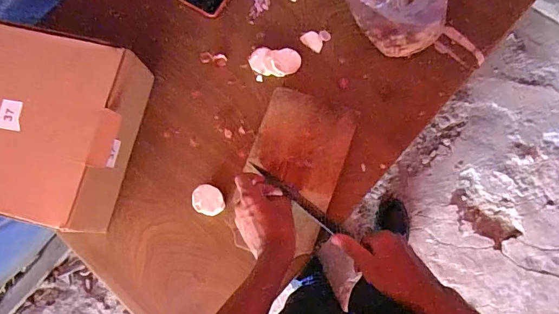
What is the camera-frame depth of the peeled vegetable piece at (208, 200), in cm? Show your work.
Edges: (191, 202), (225, 202)
Real span across the line of sight ~ 5.0 cm
Span in the image = 225 - 191 = 34 px
Focal length ~ 410 px
Distance from the camera = focal length * real span / span in the image = 410 * 5.0 / 34 = 60.3 cm
